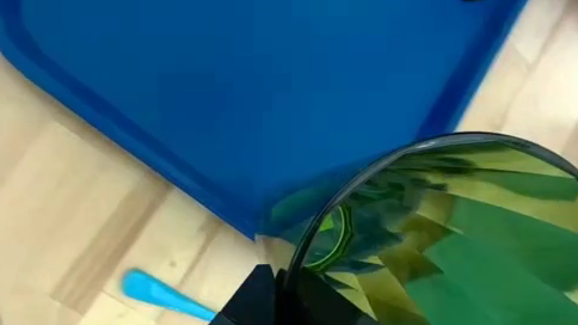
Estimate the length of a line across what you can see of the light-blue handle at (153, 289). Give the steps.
Actual span ≈ 6.3 cm
Opposite edges: (124, 279), (205, 307)
Apparent span = √((205 - 124)² + (307 - 279)²) = 86 px
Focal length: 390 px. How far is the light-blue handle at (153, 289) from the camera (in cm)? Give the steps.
Distance from the camera = focal length × actual span / apparent span = 390 × 6.3 / 86 = 28.6 cm
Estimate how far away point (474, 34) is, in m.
0.374
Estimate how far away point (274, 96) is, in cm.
30.9
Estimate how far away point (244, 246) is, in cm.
30.2
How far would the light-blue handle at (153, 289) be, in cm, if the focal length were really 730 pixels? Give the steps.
Distance from the camera = focal length × actual span / apparent span = 730 × 6.3 / 86 = 53.5 cm
